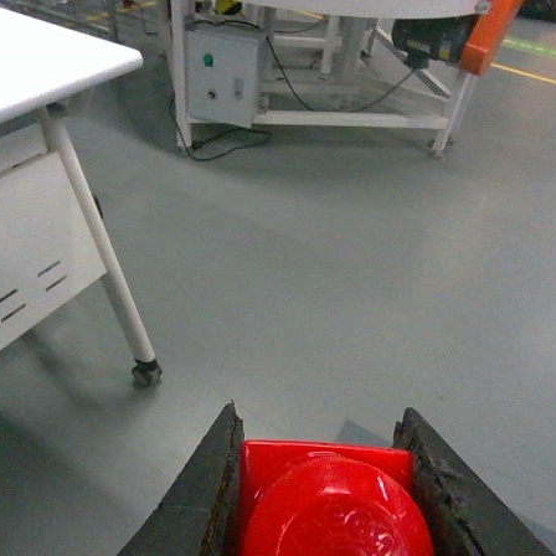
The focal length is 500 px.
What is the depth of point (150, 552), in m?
0.064
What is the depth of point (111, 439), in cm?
112.3
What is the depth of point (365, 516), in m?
0.070
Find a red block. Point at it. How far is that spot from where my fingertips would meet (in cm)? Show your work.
Where the fingertips would meet: pixel (315, 421), depth ≈ 10.1 cm
Red block: pixel (329, 528), depth ≈ 6.8 cm
Ahead = object depth - fingertip depth = 6.8 - 10.1 = -3.3 cm
Right of the fingertips ≈ -0.1 cm
Down from the fingertips ≈ 0.7 cm
Distance = √(ahead² + right² + down²) = √((-3.3)² + (-0.1)² + 0.7²) = 3.4 cm
